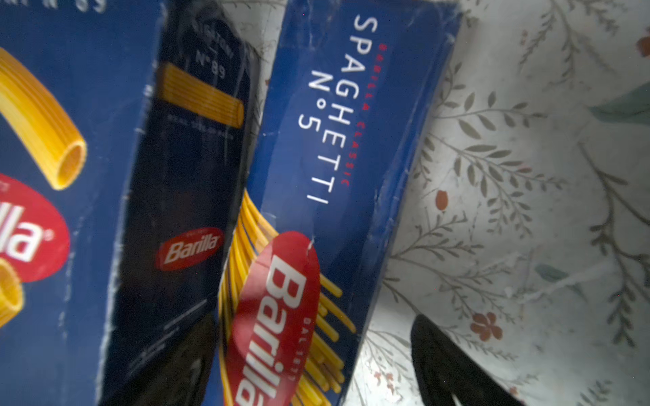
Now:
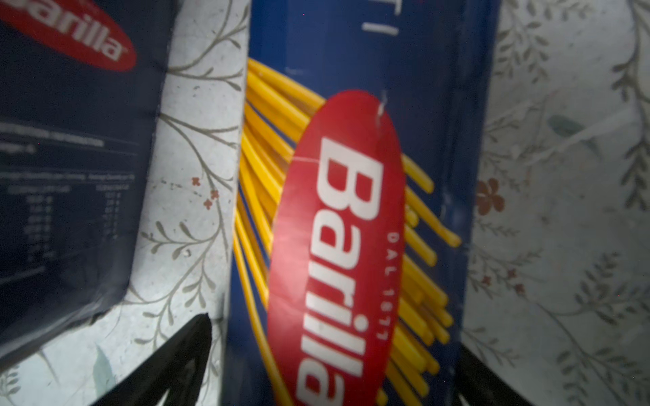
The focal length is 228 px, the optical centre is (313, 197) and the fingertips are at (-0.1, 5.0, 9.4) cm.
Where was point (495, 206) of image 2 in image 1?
[494, 335]
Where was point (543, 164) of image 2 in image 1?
[534, 303]
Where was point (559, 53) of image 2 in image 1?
[541, 216]
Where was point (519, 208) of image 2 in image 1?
[515, 337]
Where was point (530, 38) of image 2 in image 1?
[514, 204]
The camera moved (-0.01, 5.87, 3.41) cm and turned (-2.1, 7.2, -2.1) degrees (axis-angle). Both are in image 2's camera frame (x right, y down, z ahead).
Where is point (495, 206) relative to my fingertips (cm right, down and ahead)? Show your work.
Same point in image 1: (494, 335)
Lens distortion: small, but non-square pixels can throw off triangulation
Depth ≈ 9.1 cm
Right of the camera = (x - centre x) * depth / focal length = (495 - 313) * 9.1 / 228 = 7.3 cm
Down from the camera = (y - centre y) * depth / focal length = (206 - 197) * 9.1 / 228 = 0.4 cm
Offset = (right, down, depth) - fingertips = (7.3, 0.4, 9.1) - (-0.1, 5.0, 9.4) = (7.4, -4.6, -0.3) cm
Between the fingers? no
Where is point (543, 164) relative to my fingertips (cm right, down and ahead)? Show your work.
Same point in image 1: (534, 303)
Lens distortion: small, but non-square pixels can throw off triangulation
Depth ≈ 8.9 cm
Right of the camera = (x - centre x) * depth / focal length = (543 - 313) * 8.9 / 228 = 9.0 cm
Down from the camera = (y - centre y) * depth / focal length = (164 - 197) * 8.9 / 228 = -1.3 cm
Offset = (right, down, depth) - fingertips = (9.0, -1.3, 8.9) - (-0.1, 5.0, 9.4) = (9.1, -6.3, -0.5) cm
Between the fingers? no
